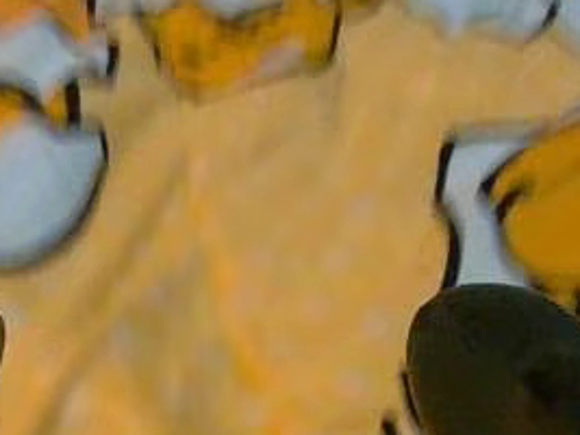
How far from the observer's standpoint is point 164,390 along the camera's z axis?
0.252 meters

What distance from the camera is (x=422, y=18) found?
531mm

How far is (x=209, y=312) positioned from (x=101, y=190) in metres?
0.075

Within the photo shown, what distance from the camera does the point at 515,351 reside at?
8.8 centimetres

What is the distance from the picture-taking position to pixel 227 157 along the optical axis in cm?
37.5

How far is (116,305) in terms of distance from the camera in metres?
0.276

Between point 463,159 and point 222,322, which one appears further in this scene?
point 463,159

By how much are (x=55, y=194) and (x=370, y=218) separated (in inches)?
4.78

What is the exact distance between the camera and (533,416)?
8.1 cm

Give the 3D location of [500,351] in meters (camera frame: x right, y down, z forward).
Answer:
(0.020, 0.013, 0.089)

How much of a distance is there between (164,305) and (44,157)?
0.091 m

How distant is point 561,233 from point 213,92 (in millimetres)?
165

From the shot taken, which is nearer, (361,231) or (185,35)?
(361,231)

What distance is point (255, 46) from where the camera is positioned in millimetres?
468

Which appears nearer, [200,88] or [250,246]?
[250,246]

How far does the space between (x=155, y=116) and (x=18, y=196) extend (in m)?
0.099

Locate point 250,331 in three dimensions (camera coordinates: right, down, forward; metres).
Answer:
(-0.013, 0.037, 0.288)

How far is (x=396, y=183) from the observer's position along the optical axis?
0.375m

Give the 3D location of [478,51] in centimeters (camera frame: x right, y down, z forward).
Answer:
(9.9, -8.8, 50.1)

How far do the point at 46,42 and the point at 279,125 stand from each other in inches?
5.33

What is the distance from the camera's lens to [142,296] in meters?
0.285
